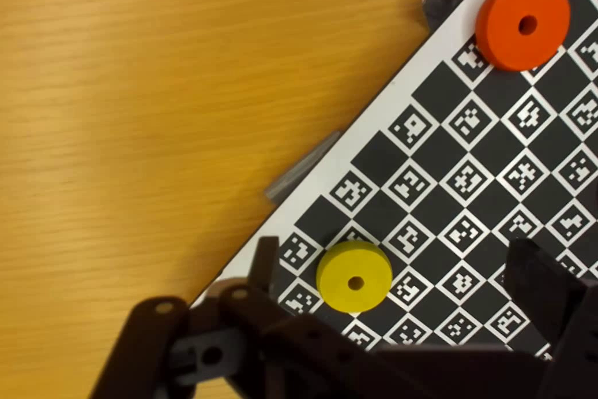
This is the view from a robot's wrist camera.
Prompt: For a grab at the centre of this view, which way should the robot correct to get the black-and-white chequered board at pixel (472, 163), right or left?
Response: right

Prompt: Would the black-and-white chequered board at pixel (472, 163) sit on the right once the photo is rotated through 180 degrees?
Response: no

